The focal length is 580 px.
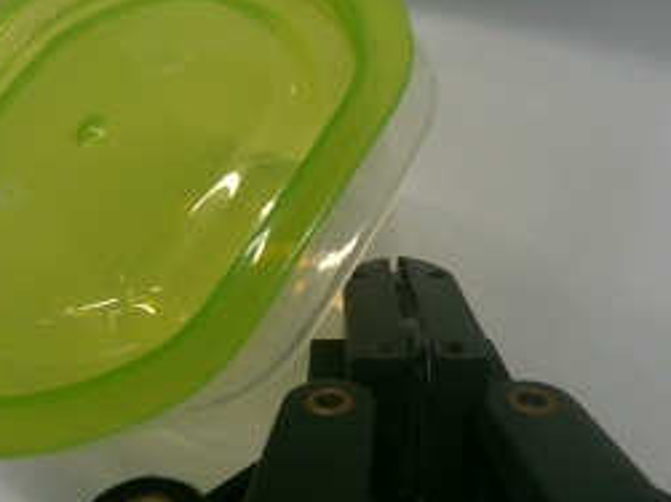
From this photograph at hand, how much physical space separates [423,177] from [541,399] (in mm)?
89

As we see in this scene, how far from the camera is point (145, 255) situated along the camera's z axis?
0.534ft

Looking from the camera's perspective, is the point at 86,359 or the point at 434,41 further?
the point at 434,41

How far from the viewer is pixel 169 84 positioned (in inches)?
7.30

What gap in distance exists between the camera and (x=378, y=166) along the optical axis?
0.150m

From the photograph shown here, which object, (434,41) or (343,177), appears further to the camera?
(434,41)

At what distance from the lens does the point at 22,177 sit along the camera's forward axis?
187 mm

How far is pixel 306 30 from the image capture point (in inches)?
7.00

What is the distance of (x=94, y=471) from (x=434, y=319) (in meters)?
0.091

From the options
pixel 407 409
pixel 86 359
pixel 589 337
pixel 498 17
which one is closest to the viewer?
pixel 407 409

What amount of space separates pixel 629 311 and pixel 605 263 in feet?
0.040

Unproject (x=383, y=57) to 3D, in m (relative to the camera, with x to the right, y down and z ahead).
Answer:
(0.014, -0.054, 0.164)

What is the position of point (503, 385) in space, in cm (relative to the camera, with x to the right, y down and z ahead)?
(2.1, 1.7, 7.3)

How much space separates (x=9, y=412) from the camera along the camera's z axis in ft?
0.464

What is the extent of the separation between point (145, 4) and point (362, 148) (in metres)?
0.108

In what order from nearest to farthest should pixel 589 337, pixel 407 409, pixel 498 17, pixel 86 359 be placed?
pixel 407 409 < pixel 589 337 < pixel 86 359 < pixel 498 17

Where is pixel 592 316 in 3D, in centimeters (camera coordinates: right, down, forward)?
(5.6, 1.4, 12.5)

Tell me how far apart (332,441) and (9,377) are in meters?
0.123

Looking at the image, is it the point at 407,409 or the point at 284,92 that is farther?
the point at 284,92

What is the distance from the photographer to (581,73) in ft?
0.497

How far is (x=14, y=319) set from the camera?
0.536 ft

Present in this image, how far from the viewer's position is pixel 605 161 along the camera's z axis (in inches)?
5.49
